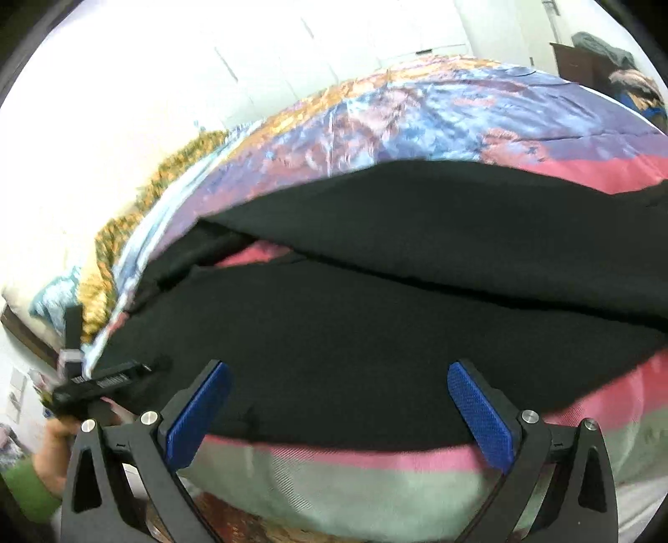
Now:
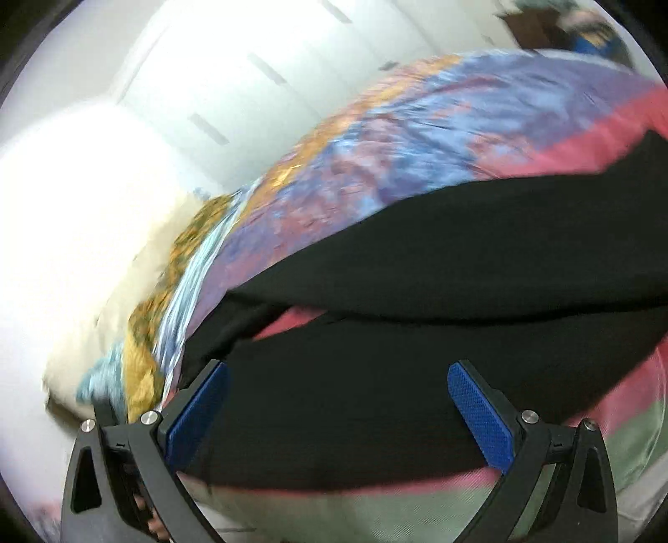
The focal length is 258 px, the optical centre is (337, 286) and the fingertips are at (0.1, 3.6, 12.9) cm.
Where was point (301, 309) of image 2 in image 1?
[267, 244]
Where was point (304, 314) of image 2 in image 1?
[270, 249]
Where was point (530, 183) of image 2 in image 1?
[537, 179]
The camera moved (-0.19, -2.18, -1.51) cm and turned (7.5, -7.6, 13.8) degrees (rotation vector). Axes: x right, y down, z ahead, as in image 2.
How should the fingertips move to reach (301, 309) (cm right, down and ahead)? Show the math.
Same point in image 1: (267, 244)
Lens distortion: too large to triangulate
Estimated depth ≈ 31.1 cm
Right of the camera ≈ -4.5 cm
Down from the camera ≈ 2.8 cm
Offset = (right, down, depth) - fingertips = (-4.5, 2.8, 31.1) - (0.1, 3.6, 12.9) = (-4.6, -0.8, 18.2) cm
If I closed now, would that point be between the fingertips? no
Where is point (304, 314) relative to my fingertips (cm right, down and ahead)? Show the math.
Same point in image 1: (270, 249)
Lens distortion: small
Without the rotation = (270, 249) rotated by (-7.5, 7.6, -13.8) degrees = (303, 296)
Parallax in y = 296 - 314 = -18 px
Pixels from centre = 296 - 286 = 10 px
Depth = (focal length × move down - pixels from centre × move ahead) / parallax = (258 × (-2.18) - 10 × (-1.51)) / (-18) = (-562.44 - (-15.1)) / (-18) = -547.34 / (-18) = 30.4 cm
Right of the camera = (x - centre x) × depth / focal length = (304 - 337) × 30.4 / 258 = -3.9 cm
Down from the camera = (y - centre y) × depth / focal length = (314 - 286) × 30.4 / 258 = 3.3 cm
Offset = (right, down, depth) - fingertips = (-3.9, 3.3, 30.4) - (0.1, 3.6, 12.9) = (-4.0, -0.3, 17.5) cm
If I closed now, would that point be between the fingertips? no
